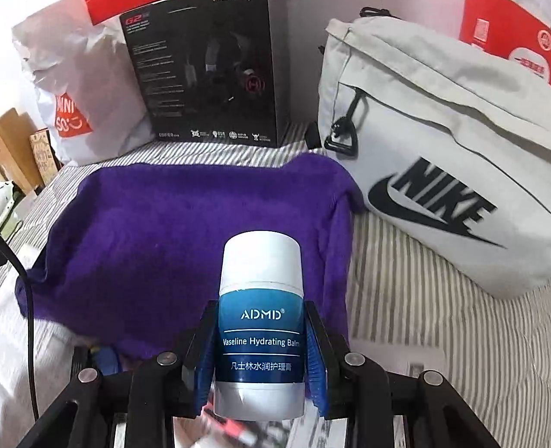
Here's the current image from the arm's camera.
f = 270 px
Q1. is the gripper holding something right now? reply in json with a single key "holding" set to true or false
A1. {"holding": true}

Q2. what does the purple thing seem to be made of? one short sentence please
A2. it seems to be made of soft fabric.

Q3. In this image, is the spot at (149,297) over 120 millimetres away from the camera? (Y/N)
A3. Y

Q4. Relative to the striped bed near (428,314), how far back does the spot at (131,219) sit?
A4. ~85 millimetres

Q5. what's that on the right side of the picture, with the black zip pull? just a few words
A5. a light grey nike bag

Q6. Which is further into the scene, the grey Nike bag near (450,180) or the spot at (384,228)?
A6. The spot at (384,228)

